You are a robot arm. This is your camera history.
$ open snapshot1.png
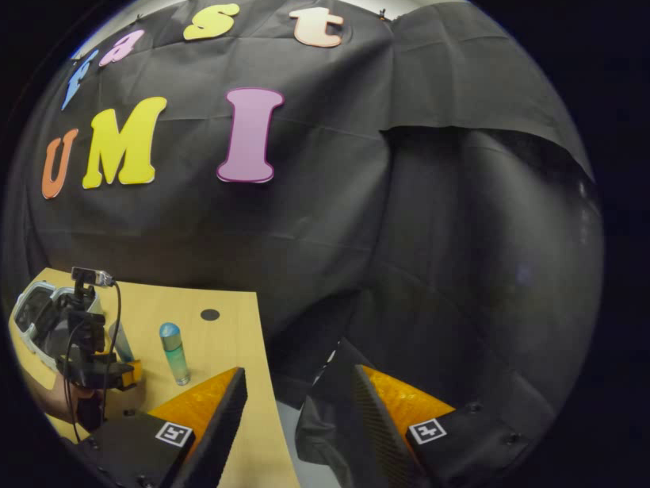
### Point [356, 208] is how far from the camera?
88.9 cm

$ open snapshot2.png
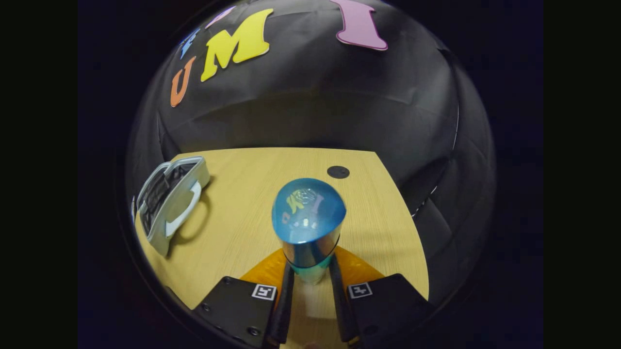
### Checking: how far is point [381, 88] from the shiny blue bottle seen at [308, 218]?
56.3 cm

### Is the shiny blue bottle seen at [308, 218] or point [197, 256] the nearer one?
The shiny blue bottle seen at [308, 218]

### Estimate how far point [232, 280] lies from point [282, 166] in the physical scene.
39.8 cm

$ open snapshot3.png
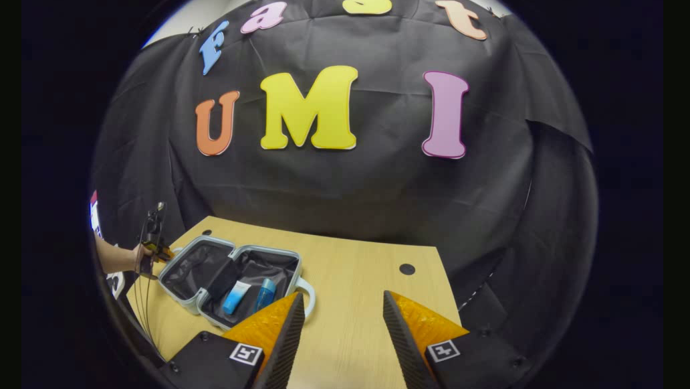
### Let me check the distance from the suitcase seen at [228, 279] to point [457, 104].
98.7 cm

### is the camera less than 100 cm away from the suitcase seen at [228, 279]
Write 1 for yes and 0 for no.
1

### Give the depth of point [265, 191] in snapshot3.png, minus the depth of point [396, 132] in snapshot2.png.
39.8 cm

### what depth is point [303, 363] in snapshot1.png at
107.2 cm

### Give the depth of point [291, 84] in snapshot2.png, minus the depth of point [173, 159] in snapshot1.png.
-23.4 cm

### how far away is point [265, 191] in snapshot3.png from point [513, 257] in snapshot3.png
119.6 cm

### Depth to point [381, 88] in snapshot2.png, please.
39.1 cm

